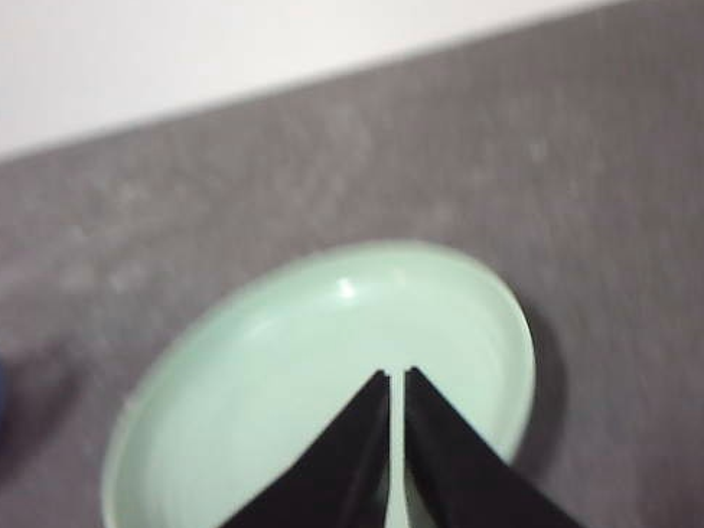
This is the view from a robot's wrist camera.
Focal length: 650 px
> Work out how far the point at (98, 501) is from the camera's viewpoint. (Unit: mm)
331
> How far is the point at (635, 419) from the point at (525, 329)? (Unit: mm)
56
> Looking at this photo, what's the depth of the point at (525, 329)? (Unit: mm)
282
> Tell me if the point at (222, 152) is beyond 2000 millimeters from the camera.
no
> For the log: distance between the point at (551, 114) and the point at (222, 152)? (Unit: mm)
340
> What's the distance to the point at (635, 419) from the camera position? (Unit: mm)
256
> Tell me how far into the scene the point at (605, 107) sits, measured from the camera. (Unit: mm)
468
